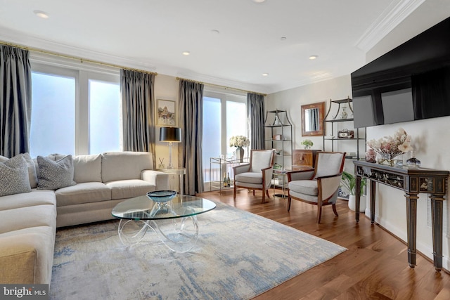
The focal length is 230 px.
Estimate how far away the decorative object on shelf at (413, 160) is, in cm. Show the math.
Endpoints: (413, 150), (413, 167)
Real size ≈ 16.2 cm
Size in the image = 167 - 150 = 17 px
Distance = focal length · real size / size in the image = 230 · 16.2 / 17 = 219.2 cm
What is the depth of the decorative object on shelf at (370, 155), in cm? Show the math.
Endpoints: (370, 148), (370, 162)
Real size ≈ 17.0 cm
Size in the image = 162 - 148 = 14 px
Distance = focal length · real size / size in the image = 230 · 17.0 / 14 = 279.3 cm
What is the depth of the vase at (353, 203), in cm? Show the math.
Endpoints: (348, 203), (366, 203)
Real size ≈ 29.0 cm
Size in the image = 366 - 348 = 18 px
Distance = focal length · real size / size in the image = 230 · 29.0 / 18 = 370.6 cm
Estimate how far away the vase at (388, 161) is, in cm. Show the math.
Endpoints: (376, 159), (402, 160)
Real size ≈ 28.3 cm
Size in the image = √((402 - 376)² + (160 - 159)²) = 26 px
Distance = focal length · real size / size in the image = 230 · 28.3 / 26 = 250.3 cm
